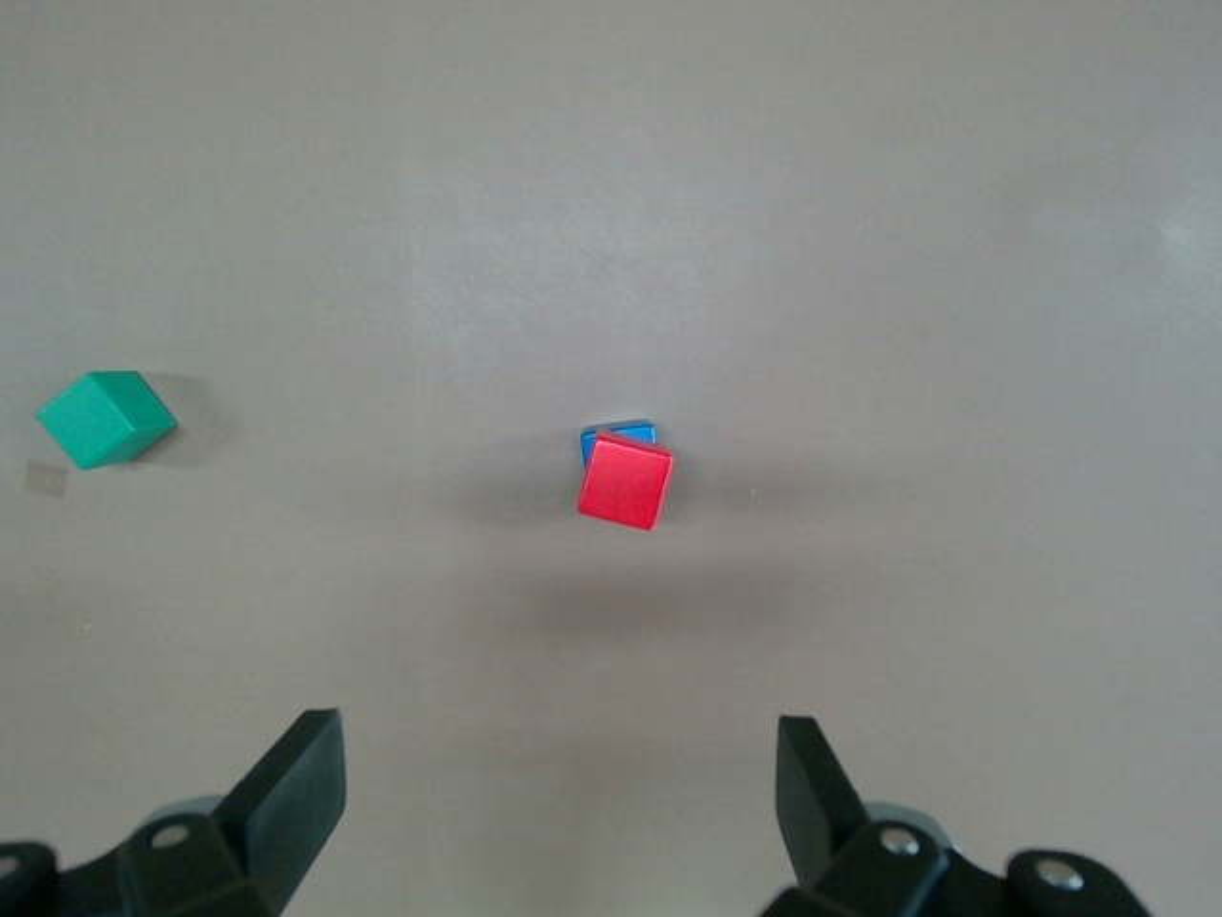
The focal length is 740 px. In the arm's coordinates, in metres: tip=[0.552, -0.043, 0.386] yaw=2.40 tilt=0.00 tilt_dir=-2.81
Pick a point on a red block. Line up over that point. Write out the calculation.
Red block: pixel (631, 469)
Spot straight below the gripper: (593, 504)
Offset right in the image ≈ 0.023 m
Offset up in the image ≈ 0.022 m
Image right, in the arm's axes = (cos(yaw), sin(yaw)) = (cos(2.40), sin(2.40)) = (-0.737, 0.675)
Image up, in the arm's axes = (-sin(yaw), cos(yaw)) = (-0.675, -0.737)
Move = offset right × image right + offset up × image up = 0.023 × (-0.737, 0.675) + 0.022 × (-0.675, -0.737) = (-0.032, -0.001) m
New position = tip + move = (0.552, -0.043) + (-0.032, -0.001) = (0.520, -0.044) m
Distance to move = √((-0.032)² + (-0.001)²) = 0.032 m
Lined up before the move (within 0.02 m)? 0.032 ≥ 0.02, so no
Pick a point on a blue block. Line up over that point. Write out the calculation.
Blue block: pixel (642, 430)
Spot straight below the gripper: (593, 504)
Offset right in the image ≈ 0.032 m
Offset up in the image ≈ 0.042 m
Image right, in the arm's axes = (cos(yaw), sin(yaw)) = (cos(2.40), sin(2.40)) = (-0.737, 0.675)
Image up, in the arm's axes = (-sin(yaw), cos(yaw)) = (-0.675, -0.737)
Move = offset right × image right + offset up × image up = 0.032 × (-0.737, 0.675) + 0.042 × (-0.675, -0.737) = (-0.052, -0.009) m
New position = tip + move = (0.552, -0.043) + (-0.052, -0.009) = (0.500, -0.052) m
Distance to move = √((-0.052)² + (-0.009)²) = 0.053 m
Lined up before the move (within 0.02 m)? 0.053 ≥ 0.02, so no
